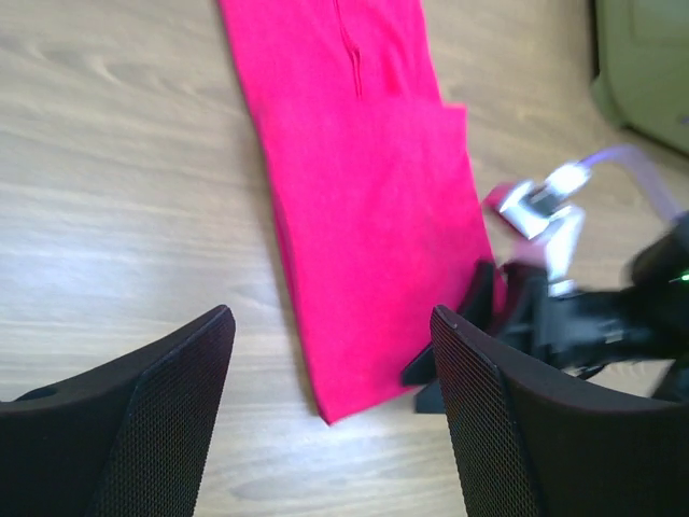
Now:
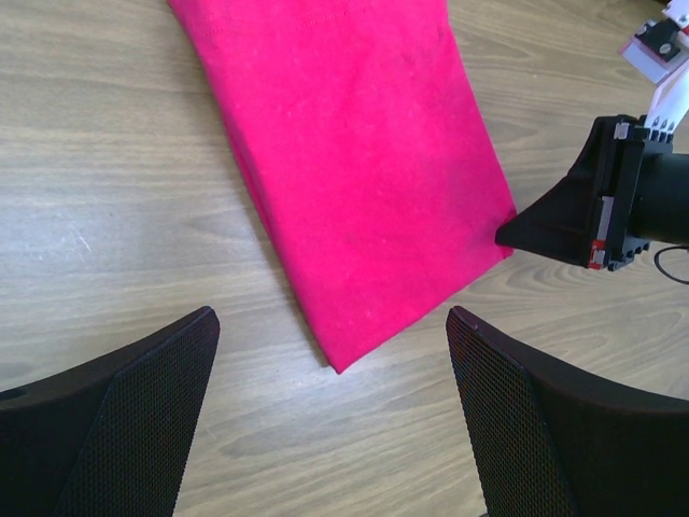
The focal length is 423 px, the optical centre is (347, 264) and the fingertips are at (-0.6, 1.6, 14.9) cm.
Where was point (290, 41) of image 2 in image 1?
[335, 146]
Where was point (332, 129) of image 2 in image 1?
[356, 217]
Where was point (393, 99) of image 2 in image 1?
[410, 200]
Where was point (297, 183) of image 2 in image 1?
[321, 255]
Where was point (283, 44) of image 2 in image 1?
[329, 148]
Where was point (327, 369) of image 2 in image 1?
[330, 430]
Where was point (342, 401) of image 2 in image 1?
[340, 462]
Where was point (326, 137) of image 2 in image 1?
[351, 223]
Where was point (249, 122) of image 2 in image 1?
[291, 201]
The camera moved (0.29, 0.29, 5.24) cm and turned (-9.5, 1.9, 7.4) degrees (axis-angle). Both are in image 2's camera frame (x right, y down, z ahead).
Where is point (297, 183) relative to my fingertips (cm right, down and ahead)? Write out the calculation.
Match in image 1: (321, 255)
Lens distortion: small
Corrected for the turn = (321, 255) rotated by (9.5, -1.9, -7.4) degrees = (301, 188)
Parallax in y = 188 - 183 = 5 px, too small to triangulate
Estimated depth ~ 27.1 cm
Right of the camera = (x - centre x) * depth / focal length = (297 - 347) * 27.1 / 423 = -3.2 cm
Down from the camera = (y - centre y) * depth / focal length = (183 - 264) * 27.1 / 423 = -5.2 cm
From the fingertips = (right, down, depth) - fingertips = (-3.2, -5.2, 27.1) - (-0.6, 1.6, 14.9) = (-2.6, -6.8, 12.2) cm
Between the fingers? no
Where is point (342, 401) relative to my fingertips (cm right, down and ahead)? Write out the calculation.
Match in image 1: (340, 462)
Lens distortion: small, but the parallax is too slight for a reliable depth
Estimated depth ~ 28.9 cm
Right of the camera = (x - centre x) * depth / focal length = (342 - 347) * 28.9 / 423 = -0.3 cm
Down from the camera = (y - centre y) * depth / focal length = (401 - 264) * 28.9 / 423 = 9.4 cm
From the fingertips = (right, down, depth) - fingertips = (-0.3, 9.4, 28.9) - (-0.6, 1.6, 14.9) = (0.3, 7.8, 14.0) cm
Between the fingers? no
